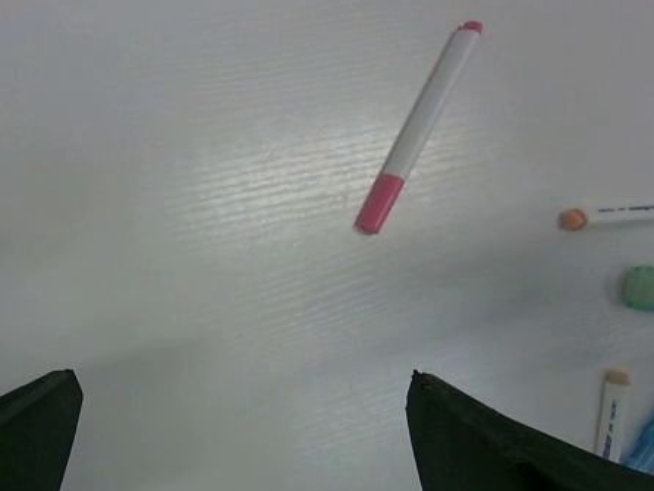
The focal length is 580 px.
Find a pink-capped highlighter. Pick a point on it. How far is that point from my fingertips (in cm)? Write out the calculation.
Where the fingertips would meet: pixel (237, 386), depth ≈ 14.9 cm
Pink-capped highlighter: pixel (399, 163), depth ≈ 29.9 cm
Forward = object depth - fingertip depth = 29.9 - 14.9 = 15.0 cm
Right of the fingertips ≈ 7.8 cm
Down from the fingertips ≈ -9.7 cm
Total distance = √(forward² + right² + down²) = √(15.0² + 7.8² + (-9.7)²) = 19.5 cm
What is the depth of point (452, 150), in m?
0.311
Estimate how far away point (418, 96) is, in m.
0.303
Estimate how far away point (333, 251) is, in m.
0.301
